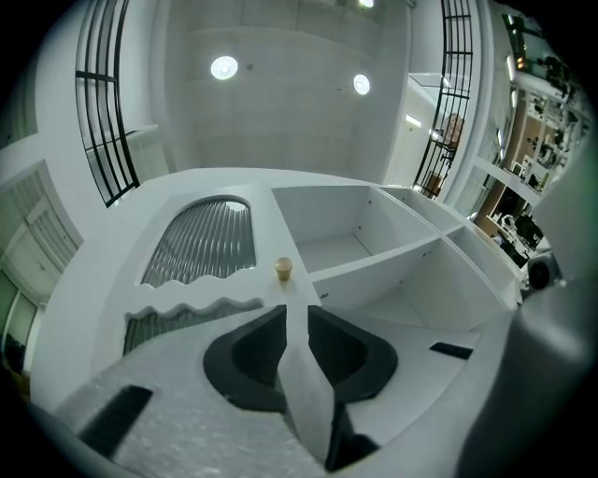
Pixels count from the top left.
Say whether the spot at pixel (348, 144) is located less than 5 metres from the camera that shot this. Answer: yes
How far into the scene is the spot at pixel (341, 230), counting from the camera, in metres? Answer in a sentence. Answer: The distance from the camera to the spot at pixel (341, 230) is 0.61 metres.
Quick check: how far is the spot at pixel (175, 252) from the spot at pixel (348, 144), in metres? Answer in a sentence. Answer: The real-world distance between the spot at pixel (175, 252) and the spot at pixel (348, 144) is approximately 4.34 metres.
